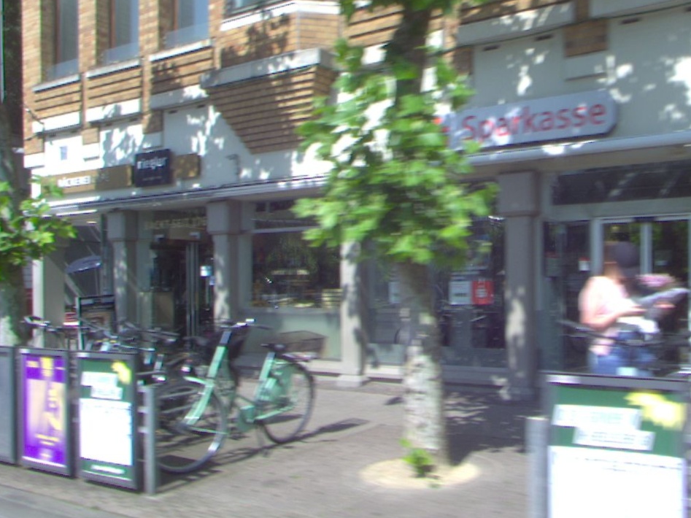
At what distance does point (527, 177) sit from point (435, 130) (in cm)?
364

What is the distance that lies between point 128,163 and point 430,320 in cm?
882

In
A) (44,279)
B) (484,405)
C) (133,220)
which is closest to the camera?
(484,405)

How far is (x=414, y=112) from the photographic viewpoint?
4.93 meters

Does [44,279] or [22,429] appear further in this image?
[44,279]

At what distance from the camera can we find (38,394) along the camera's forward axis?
6.08 m

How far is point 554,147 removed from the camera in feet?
25.5

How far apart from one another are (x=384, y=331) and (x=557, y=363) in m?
2.63

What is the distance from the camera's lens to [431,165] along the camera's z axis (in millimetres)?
5061

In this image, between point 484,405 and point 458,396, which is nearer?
point 484,405

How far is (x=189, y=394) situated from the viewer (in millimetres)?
5995

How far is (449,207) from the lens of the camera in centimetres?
480

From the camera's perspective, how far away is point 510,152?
8.16m

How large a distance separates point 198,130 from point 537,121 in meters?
5.91

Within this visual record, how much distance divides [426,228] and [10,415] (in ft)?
12.7

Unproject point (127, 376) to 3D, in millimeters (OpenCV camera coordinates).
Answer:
(-1549, 821, 5346)

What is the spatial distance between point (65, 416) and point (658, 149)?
5959mm

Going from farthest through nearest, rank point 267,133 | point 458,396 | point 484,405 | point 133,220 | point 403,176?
point 133,220, point 267,133, point 458,396, point 484,405, point 403,176

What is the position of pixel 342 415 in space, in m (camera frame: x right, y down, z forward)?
(-0.02, 1.65, 7.83)

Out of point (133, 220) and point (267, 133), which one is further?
point (133, 220)

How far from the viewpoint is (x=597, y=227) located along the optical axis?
8685mm

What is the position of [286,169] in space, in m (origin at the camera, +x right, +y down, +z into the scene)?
(-0.82, -1.23, 10.57)

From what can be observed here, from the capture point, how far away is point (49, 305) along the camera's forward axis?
47.4 ft
